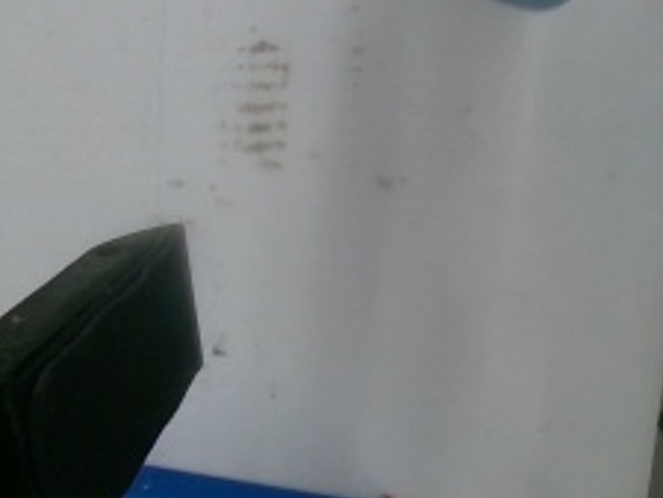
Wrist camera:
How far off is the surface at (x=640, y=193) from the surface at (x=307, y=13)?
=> roughly 20.7 centimeters
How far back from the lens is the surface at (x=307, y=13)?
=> Maybe 35.7 centimeters.
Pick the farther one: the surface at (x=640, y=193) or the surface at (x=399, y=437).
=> The surface at (x=399, y=437) is further away.
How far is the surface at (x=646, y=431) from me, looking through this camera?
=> Looks like 33.3 centimeters.
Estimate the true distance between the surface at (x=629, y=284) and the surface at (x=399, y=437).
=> Somewhere around 15.7 centimeters.
